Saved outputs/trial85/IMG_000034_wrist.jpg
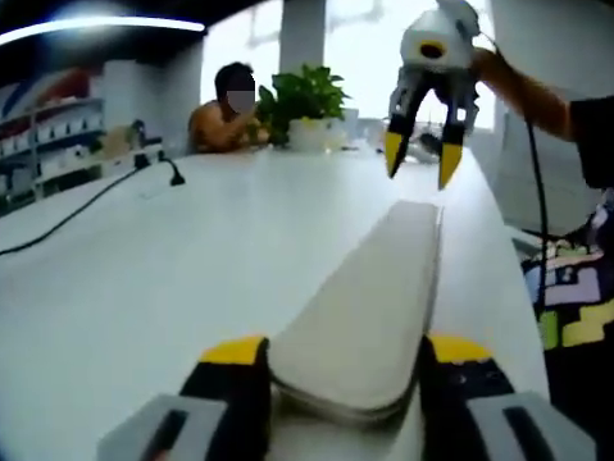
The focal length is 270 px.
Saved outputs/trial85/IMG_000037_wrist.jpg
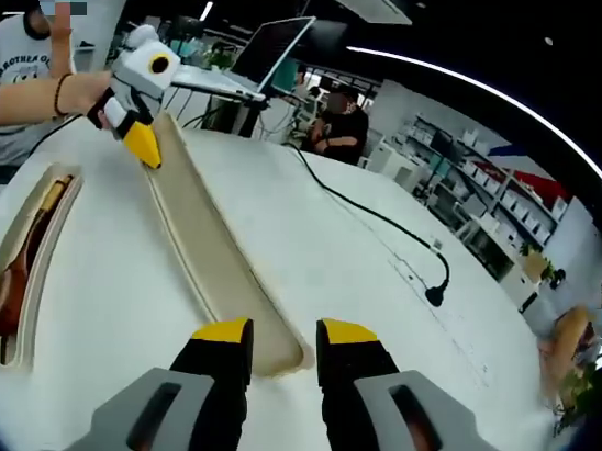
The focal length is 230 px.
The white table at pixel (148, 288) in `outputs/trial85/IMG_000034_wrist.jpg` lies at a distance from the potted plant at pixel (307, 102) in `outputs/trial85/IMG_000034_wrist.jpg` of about 97.5 cm.
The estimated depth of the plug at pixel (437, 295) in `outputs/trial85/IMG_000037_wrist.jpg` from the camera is 31.0 cm.
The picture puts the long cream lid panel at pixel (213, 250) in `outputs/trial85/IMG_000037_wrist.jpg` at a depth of 15.4 cm.
